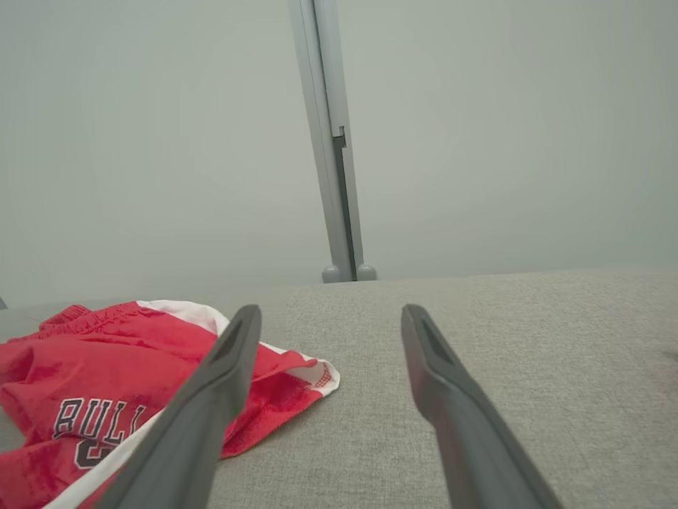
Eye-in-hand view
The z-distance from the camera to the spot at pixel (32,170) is 734 mm.
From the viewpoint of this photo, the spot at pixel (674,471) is 152 mm away.
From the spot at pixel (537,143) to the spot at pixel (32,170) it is 1000 mm.
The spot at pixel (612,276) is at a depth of 335 mm.
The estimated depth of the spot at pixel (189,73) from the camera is 615 mm.
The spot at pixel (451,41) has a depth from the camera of 549 mm.
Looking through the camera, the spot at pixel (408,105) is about 593 mm away.
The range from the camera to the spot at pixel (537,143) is 588 mm.
